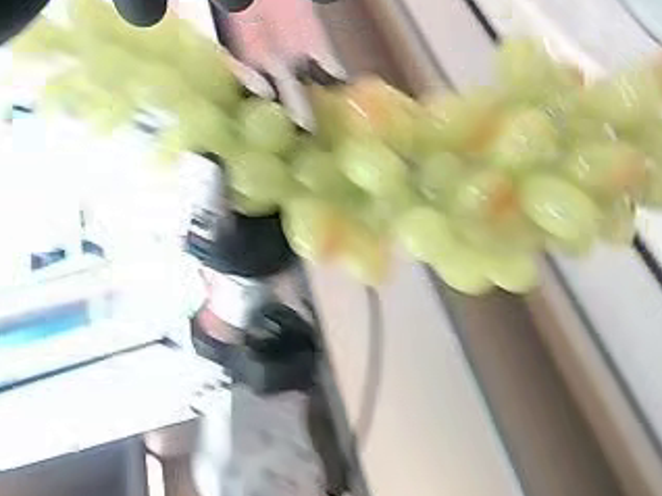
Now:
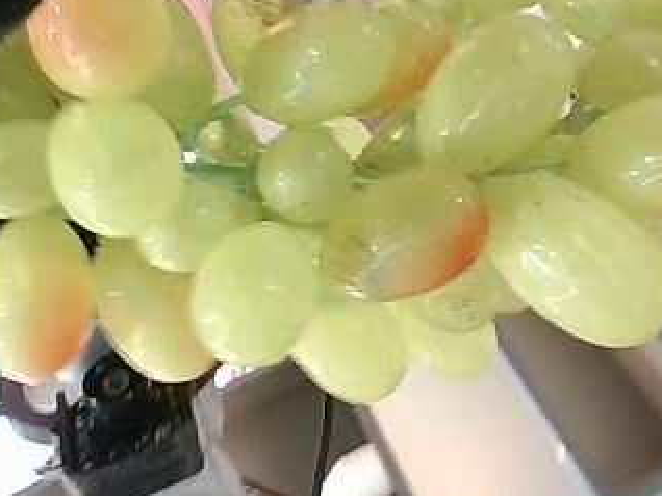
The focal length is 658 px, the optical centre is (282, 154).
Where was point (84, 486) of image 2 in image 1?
[225, 374]
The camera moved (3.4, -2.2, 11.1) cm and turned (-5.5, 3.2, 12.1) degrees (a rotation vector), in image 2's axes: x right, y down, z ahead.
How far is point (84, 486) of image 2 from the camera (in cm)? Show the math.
In image 1: (225, 374)
Lens distortion: small
Corrected for the turn = (225, 374) rotated by (5.5, -3.2, -12.1) degrees = (230, 318)
Parallax in y = 318 - 486 = -168 px
Pixels from centre = 318 - 154 = 164 px
Depth = (focal length · move down - pixels from centre · move ahead) / parallax = (658 · (-2.2) - 164 · 11.1) / (-168) = (-1447.6 - 1820.4) / (-168) = -3268 / (-168) = 19.5 cm
